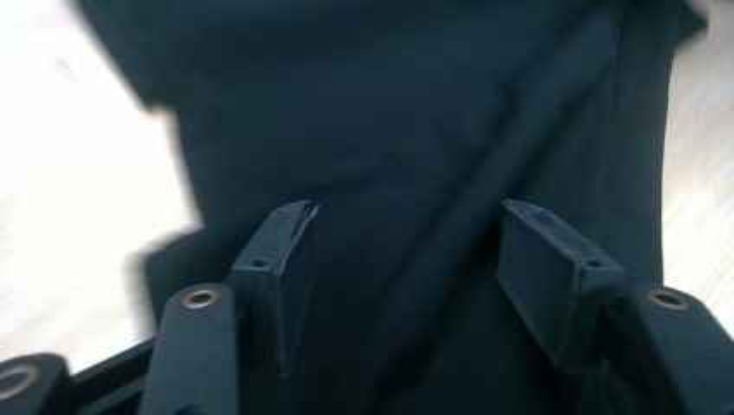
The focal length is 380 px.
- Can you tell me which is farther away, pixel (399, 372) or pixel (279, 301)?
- pixel (399, 372)
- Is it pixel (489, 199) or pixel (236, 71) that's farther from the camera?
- pixel (236, 71)
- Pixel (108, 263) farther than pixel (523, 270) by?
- approx. 5.2 centimetres
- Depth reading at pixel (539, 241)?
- approx. 8.5 centimetres
